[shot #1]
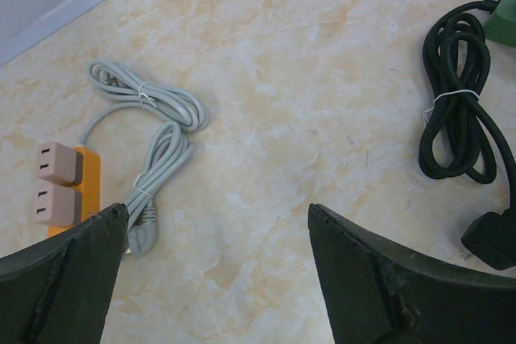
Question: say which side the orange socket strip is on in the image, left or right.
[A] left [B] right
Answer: [A] left

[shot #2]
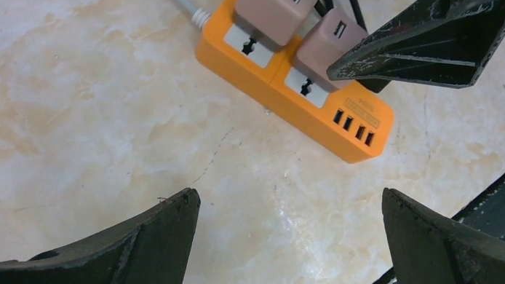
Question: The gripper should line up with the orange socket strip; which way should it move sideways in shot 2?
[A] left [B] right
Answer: [B] right

